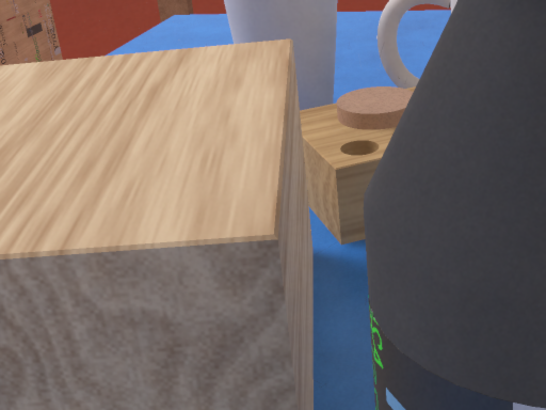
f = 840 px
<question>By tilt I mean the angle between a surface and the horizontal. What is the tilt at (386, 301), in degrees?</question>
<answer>90°</answer>
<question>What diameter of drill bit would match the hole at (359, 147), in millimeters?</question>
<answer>16 mm</answer>
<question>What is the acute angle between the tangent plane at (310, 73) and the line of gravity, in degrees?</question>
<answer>7°</answer>
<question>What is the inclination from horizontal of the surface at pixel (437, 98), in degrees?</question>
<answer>64°</answer>
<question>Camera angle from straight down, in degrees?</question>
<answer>64°</answer>
